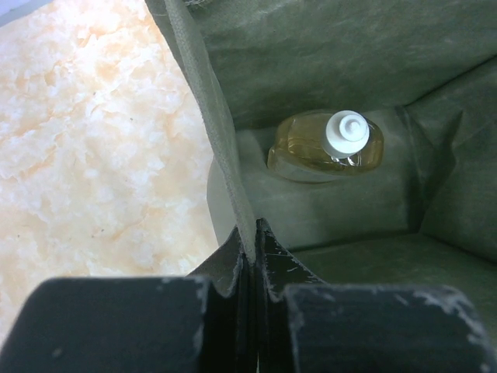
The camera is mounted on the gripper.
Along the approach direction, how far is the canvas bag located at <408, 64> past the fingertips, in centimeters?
Looks like 15.2 centimeters.
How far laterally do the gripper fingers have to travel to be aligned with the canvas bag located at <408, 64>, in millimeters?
About 123 millimeters right.
